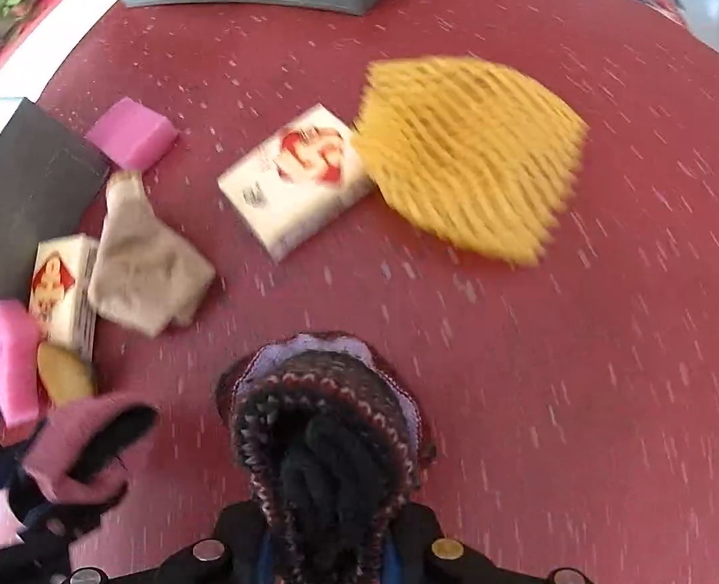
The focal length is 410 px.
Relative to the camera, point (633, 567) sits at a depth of 14.0 centimetres.
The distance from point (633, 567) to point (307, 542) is 18.7 centimetres.
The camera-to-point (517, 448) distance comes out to 16.7 centimetres.
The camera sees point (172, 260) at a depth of 17.5 centimetres.
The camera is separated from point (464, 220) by 17.2 centimetres.
